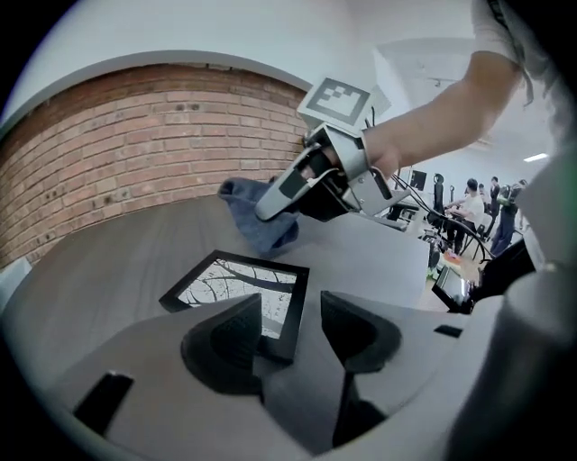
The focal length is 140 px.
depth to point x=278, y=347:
9.1 cm
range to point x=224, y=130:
54.8 cm
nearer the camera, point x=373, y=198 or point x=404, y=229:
Point x=373, y=198
